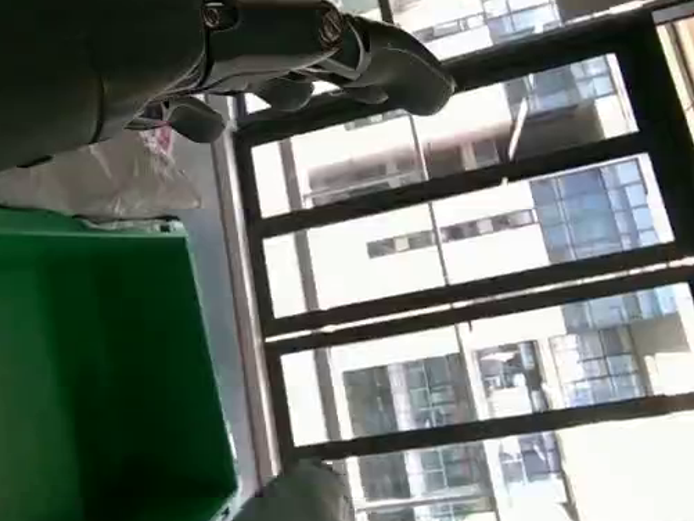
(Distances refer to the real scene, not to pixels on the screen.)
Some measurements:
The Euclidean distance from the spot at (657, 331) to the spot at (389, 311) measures 4 feet.
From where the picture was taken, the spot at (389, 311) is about 11 feet away.
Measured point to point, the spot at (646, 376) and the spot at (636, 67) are 5 feet apart.
